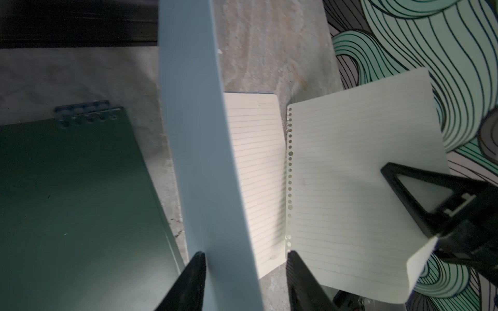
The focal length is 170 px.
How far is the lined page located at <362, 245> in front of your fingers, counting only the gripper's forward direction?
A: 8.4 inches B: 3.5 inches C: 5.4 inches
B
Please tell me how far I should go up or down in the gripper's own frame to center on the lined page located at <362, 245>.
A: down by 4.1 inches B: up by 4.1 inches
A
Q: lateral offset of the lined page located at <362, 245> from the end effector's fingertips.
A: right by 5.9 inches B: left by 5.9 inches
A
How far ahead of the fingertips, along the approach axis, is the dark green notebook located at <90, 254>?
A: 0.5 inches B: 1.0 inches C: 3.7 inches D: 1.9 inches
D
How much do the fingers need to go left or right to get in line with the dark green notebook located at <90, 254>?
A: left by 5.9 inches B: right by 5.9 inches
A
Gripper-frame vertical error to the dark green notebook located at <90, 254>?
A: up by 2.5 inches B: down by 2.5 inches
B
